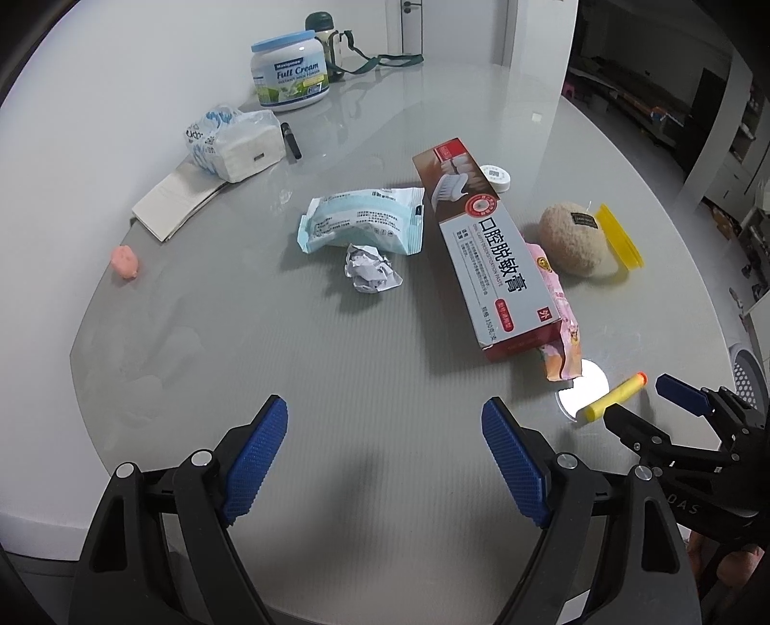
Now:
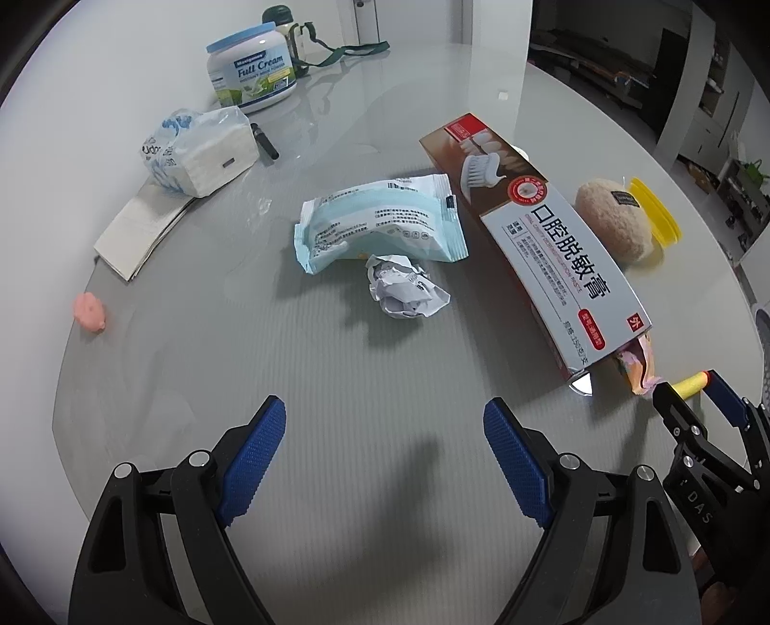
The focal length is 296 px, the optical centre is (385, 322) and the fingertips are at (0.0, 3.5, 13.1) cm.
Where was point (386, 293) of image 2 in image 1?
[356, 273]
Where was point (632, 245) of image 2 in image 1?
[581, 260]
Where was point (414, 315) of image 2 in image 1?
[374, 291]
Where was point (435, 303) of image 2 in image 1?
[389, 283]
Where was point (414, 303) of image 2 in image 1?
[375, 282]
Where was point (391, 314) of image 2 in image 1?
[356, 288]
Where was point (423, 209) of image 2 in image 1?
[395, 214]
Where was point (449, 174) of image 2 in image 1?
[426, 188]
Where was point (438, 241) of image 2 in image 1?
[400, 239]
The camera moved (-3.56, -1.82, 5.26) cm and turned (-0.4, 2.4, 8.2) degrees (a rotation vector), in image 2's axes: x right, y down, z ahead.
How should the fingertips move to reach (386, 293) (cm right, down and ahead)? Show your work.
Same point in image 1: (356, 273)
Lens distortion: small
Corrected for the turn = (356, 273) rotated by (0.4, -2.4, -8.2) degrees = (337, 276)
Parallax in x = 337 - 386 = -49 px
Pixels from centre = 337 - 385 = -48 px
Depth = (focal length · move right - pixels from centre · move ahead) / parallax = (296 · (-3.56) - (-48) · 5.26) / (-49) = (-1053.76 - (-252.48)) / (-49) = -801.28 / (-49) = 16.4 cm
Right of the camera = (x - centre x) · depth / focal length = (386 - 385) · 16.4 / 296 = 0.1 cm
Down from the camera = (y - centre y) · depth / focal length = (293 - 322) · 16.4 / 296 = -1.6 cm
Offset = (right, down, depth) - fingertips = (0.1, -1.6, 16.4) - (0.0, 3.5, 13.1) = (0.1, -5.1, 3.3) cm
Between the fingers? no
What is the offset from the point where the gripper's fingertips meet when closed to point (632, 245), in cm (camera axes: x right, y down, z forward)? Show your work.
Same point in image 1: (581, 260)
Lens distortion: too large to triangulate
Depth ≈ 15.2 cm
Right of the camera ≈ 17.8 cm
Down from the camera ≈ -5.5 cm
Offset = (right, down, depth) - fingertips = (17.8, -5.5, 15.2) - (0.0, 3.5, 13.1) = (17.8, -9.0, 2.1) cm
Between the fingers? no
